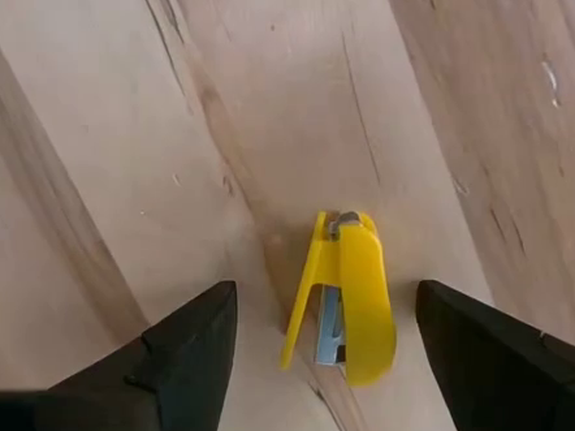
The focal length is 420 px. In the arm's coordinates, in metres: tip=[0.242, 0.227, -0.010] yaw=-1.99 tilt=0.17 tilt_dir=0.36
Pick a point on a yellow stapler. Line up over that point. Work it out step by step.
Yellow stapler: at (345, 302)
Going straight down, the gripper lands at: (333, 295)
Gap right in the image ~ 0.003 m
Gap up in the image ~ 0.003 m
Image right, in the arm's axes = (cos(yaw), sin(yaw)) = (cos(-1.99), sin(-1.99)) = (-0.407, -0.913)
Image up, in the arm's axes = (-sin(yaw), cos(yaw)) = (0.913, -0.407)
Move = gap right * image right + gap up * image up = 0.003 * (-0.407, -0.913) + 0.003 * (0.913, -0.407) = (0.002, -0.004) m
Goal = tip + move = (0.242, 0.227) + (0.002, -0.004) = (0.244, 0.223) m
Length of the move = sqrt(0.002**2 + (-0.004)**2) = 0.004 m
Already lined up (within 0.02 m)? 0.004 < 0.02, so yes
